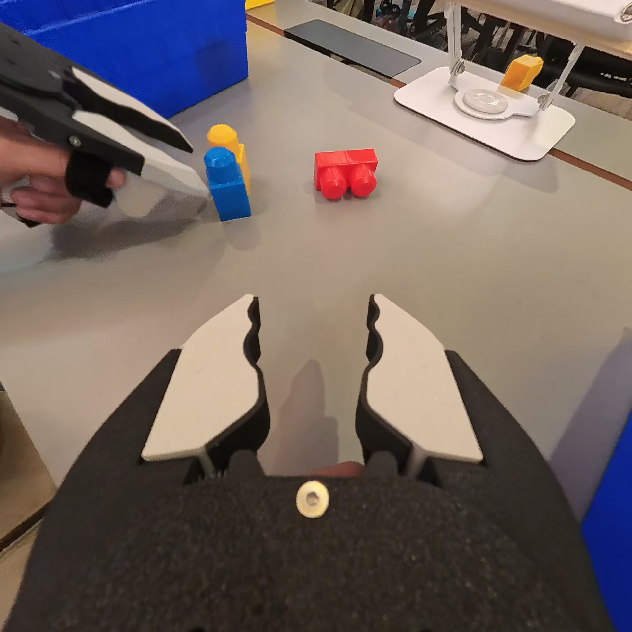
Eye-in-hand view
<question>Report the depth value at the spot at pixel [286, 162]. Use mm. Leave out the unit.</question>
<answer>319</answer>
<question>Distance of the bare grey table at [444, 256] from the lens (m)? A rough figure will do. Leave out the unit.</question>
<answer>0.26</answer>
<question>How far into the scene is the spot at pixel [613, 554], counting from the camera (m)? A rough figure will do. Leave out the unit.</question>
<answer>0.14</answer>
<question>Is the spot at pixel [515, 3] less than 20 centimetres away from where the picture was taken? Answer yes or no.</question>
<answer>No.</answer>
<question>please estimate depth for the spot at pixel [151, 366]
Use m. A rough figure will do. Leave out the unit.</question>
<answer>0.20</answer>
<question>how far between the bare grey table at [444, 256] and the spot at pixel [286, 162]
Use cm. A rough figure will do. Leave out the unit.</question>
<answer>21</answer>
